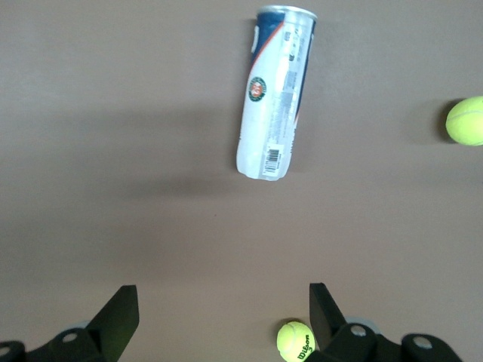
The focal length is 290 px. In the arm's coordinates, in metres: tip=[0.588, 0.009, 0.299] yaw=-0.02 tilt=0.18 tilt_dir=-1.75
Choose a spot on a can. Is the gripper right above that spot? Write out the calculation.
Can: at (284, 29)
Spot straight below the gripper: (239, 164)
Gap right in the picture ~ 0.055 m
Gap up in the picture ~ 0.175 m
Picture right, in the arm's axes = (cos(yaw), sin(yaw)) = (cos(-0.02), sin(-0.02)) = (1.000, -0.020)
Picture up, in the arm's axes = (-sin(yaw), cos(yaw)) = (0.020, 1.000)
Move = gap right * picture right + gap up * picture up = 0.055 * (1.000, -0.020) + 0.175 * (0.020, 1.000) = (0.058, 0.174) m
Goal = tip + move = (0.588, 0.009) + (0.058, 0.174) = (0.646, 0.183) m
Distance to move = sqrt(0.058**2 + 0.174**2) = 0.183 m
Lined up (within 0.02 m)? 0.183 >= 0.02, so no
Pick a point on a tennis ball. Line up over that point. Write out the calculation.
Tennis ball: at (465, 117)
Spot straight below the gripper: (239, 164)
Gap right in the picture ~ 0.304 m
Gap up in the picture ~ 0.073 m
Picture right, in the arm's axes = (cos(yaw), sin(yaw)) = (cos(-0.02), sin(-0.02)) = (1.000, -0.020)
Picture up, in the arm's axes = (-sin(yaw), cos(yaw)) = (0.020, 1.000)
Move = gap right * picture right + gap up * picture up = 0.304 * (1.000, -0.020) + 0.073 * (0.020, 1.000) = (0.305, 0.067) m
Goal = tip + move = (0.588, 0.009) + (0.305, 0.067) = (0.893, 0.076) m
Distance to move = sqrt(0.305**2 + 0.067**2) = 0.312 m
Already lined up (within 0.02 m)? 0.312 >= 0.02, so no
